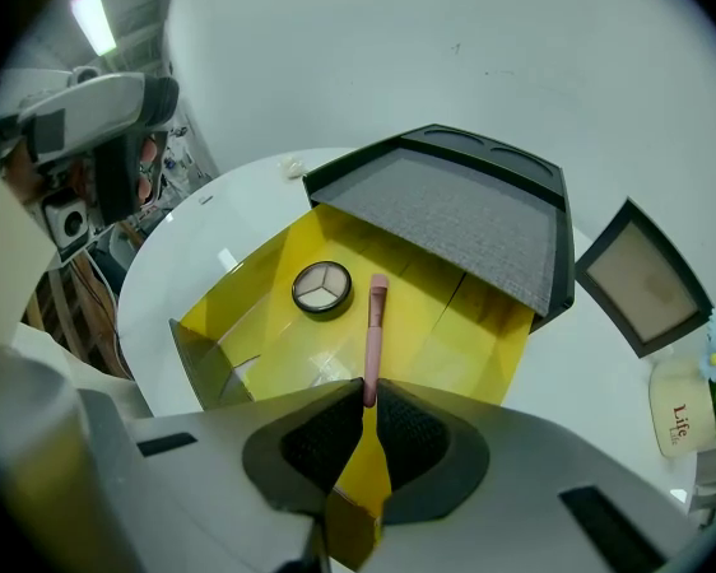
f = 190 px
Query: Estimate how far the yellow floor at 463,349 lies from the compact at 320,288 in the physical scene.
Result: Roughly 12.3cm.
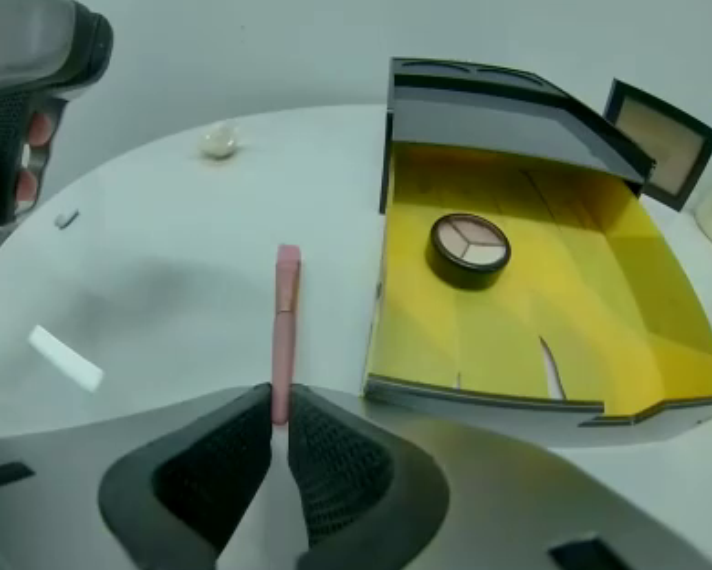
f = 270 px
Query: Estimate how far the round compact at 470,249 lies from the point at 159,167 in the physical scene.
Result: Roughly 36.0cm.
